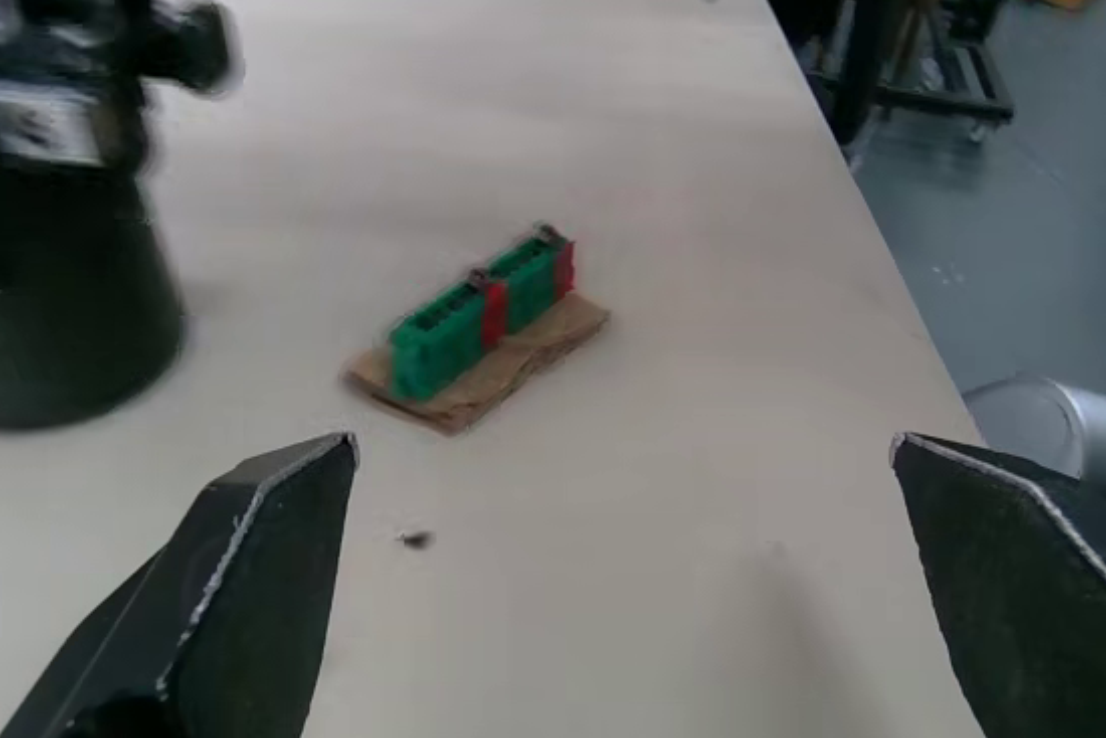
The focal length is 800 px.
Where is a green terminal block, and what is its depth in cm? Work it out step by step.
Position in the image: (441, 340)
Opposite edges: (457, 284), (498, 338)
Apparent size = √((498 - 457)² + (338 - 284)²) = 68 px
Actual size ≈ 1.3 cm
Distance from the camera = focal length · actual size / apparent size = 800 · 1.3 / 68 = 15.3 cm
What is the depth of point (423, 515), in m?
0.137
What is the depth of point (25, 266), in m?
0.122
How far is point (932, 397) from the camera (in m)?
0.164
